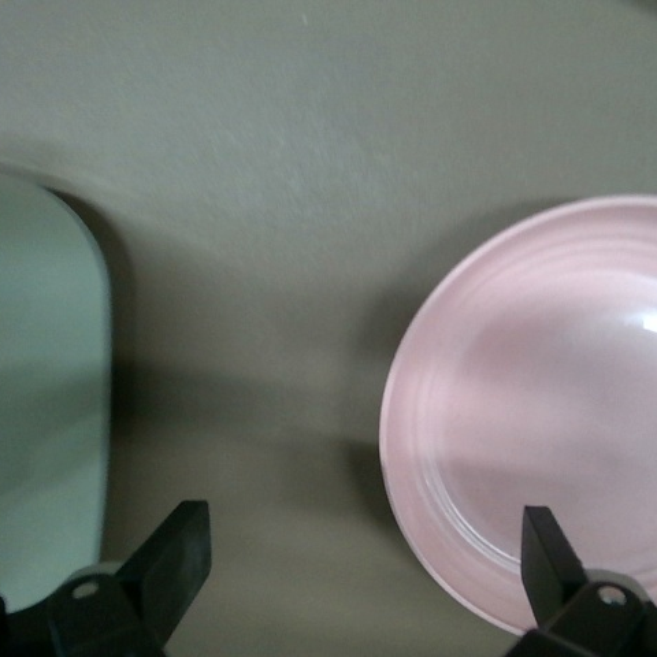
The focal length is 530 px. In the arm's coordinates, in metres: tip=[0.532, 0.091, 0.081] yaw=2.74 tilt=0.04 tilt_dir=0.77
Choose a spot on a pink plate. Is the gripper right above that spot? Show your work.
Pink plate: at (619, 368)
Going straight down, the gripper lands at: (377, 463)
Error right in the picture ≈ 0.108 m
Error up in the picture ≈ 0.034 m
Picture right, in the arm's axes = (cos(yaw), sin(yaw)) = (cos(2.74), sin(2.74)) = (-0.920, 0.391)
Picture up, in the arm's axes = (-sin(yaw), cos(yaw)) = (-0.391, -0.920)
Move = error right · picture right + error up · picture up = 0.108 · (-0.920, 0.391) + 0.034 · (-0.391, -0.920) = (-0.113, 0.011) m
Target = tip + move = (0.532, 0.091) + (-0.113, 0.011) = (0.419, 0.102) m
Distance to move = √((-0.113)² + 0.011²) = 0.114 m
Lined up (within 0.02 m)? 0.114 ≥ 0.02, so no
